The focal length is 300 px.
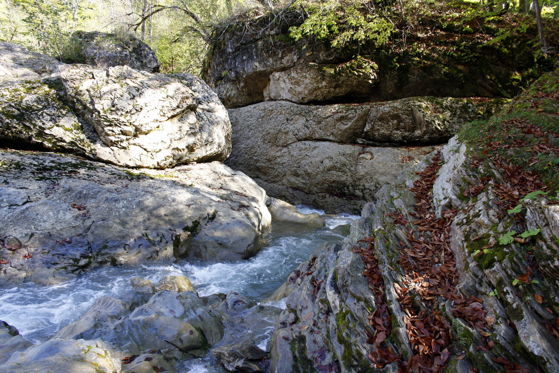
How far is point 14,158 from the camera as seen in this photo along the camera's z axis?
7730 mm

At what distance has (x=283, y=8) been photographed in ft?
41.6

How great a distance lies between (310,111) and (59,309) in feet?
33.8

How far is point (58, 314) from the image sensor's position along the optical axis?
511cm

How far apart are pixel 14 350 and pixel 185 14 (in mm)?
17958

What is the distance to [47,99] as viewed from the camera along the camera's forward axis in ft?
29.9

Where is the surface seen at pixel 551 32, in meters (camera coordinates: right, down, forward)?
(9.06, -5.12, 10.00)

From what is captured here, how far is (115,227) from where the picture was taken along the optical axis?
702 cm

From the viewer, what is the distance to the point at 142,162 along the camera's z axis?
9508 millimetres

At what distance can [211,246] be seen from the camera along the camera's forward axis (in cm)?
756

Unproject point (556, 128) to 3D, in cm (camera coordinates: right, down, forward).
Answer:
(474, -98, 513)

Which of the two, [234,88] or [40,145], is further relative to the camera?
[234,88]

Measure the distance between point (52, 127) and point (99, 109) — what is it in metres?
1.45

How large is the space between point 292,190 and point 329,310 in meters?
8.84

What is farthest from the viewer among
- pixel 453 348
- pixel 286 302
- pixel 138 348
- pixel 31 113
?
pixel 31 113

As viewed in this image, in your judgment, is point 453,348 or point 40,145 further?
point 40,145

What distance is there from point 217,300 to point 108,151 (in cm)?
620

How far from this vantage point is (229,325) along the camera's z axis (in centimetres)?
501

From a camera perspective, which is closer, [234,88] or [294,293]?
[294,293]

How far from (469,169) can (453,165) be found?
570 mm

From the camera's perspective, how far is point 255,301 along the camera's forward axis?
19.5 feet

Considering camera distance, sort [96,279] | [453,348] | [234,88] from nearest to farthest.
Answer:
[453,348] < [96,279] < [234,88]

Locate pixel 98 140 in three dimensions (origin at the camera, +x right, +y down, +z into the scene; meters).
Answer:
(-5.57, -1.43, 9.26)
